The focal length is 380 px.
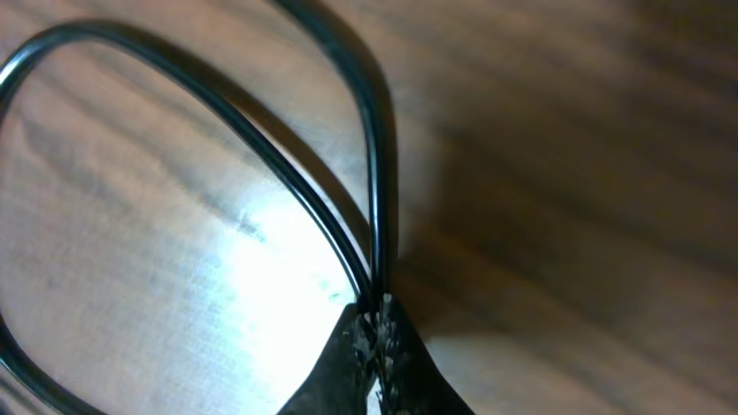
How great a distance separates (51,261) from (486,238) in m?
0.127

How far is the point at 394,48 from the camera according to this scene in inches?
3.12

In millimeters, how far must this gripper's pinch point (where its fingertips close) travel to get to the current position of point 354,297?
12

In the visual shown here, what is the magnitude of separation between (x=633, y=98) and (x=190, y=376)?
0.448ft

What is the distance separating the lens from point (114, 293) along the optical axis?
112 mm

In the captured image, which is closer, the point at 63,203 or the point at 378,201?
the point at 378,201

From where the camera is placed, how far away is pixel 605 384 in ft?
0.294

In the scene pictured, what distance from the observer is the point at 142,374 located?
0.390 ft

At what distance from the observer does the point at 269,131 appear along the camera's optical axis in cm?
8.9

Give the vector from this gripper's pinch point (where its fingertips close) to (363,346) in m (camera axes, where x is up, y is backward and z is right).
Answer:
(0.007, 0.021, 0.000)

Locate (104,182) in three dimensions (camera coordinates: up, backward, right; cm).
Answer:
(0.6, -10.2, -7.2)

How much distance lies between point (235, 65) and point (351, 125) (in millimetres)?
31

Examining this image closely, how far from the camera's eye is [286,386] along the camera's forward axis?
0.109m

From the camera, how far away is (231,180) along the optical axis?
3.73 inches

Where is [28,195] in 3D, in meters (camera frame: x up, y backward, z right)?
(0.003, -0.109, -0.099)

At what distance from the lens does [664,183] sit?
0.249 ft

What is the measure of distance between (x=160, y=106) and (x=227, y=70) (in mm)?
21

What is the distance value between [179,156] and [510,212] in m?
0.082

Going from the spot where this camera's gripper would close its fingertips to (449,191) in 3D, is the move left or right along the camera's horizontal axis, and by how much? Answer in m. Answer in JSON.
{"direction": "right", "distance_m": 0.019}

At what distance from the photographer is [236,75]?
0.286 feet

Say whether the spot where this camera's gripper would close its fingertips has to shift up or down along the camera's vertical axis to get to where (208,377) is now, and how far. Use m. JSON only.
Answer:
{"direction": "down", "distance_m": 0.018}

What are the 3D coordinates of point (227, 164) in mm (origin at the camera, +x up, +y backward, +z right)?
(10, -94, -35)

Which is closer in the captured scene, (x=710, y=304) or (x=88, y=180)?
(x=710, y=304)

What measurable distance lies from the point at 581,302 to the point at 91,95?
0.132 m
